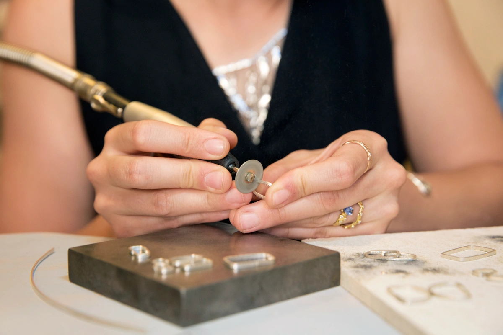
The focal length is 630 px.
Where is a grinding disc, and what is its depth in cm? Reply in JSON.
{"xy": [243, 173], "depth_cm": 35.8}
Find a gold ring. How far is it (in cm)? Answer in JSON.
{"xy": [366, 150], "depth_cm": 40.2}
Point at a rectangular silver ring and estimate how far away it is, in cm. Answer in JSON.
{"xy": [470, 257], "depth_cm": 34.6}
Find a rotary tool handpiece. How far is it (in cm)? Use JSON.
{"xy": [169, 118], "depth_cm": 41.2}
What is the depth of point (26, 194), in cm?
56.3
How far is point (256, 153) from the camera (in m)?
0.393
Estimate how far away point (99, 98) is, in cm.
47.4
